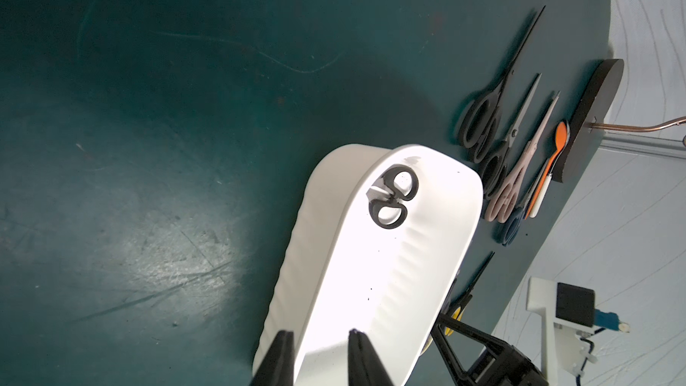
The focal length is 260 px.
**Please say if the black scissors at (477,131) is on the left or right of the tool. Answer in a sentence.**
The lateral correction needed for the black scissors at (477,131) is to the right.

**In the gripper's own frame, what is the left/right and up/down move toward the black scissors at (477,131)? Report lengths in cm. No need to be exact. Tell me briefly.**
Go 17 cm right and 3 cm up.

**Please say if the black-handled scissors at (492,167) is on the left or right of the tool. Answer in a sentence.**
The lateral correction needed for the black-handled scissors at (492,167) is to the right.

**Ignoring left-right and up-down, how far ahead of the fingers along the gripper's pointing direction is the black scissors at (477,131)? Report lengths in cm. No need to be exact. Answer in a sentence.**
The approach depth from the fingertips to the black scissors at (477,131) is about 22 cm.

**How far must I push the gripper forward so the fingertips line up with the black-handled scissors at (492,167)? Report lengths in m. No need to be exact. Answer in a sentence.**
For the fingertips to be even with the black-handled scissors at (492,167), the arm must advance 0.26 m.

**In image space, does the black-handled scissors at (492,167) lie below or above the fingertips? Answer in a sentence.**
The black-handled scissors at (492,167) appears above the fingertips in the 2D image.

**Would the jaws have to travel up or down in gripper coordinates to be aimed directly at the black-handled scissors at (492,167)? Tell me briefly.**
Go down.

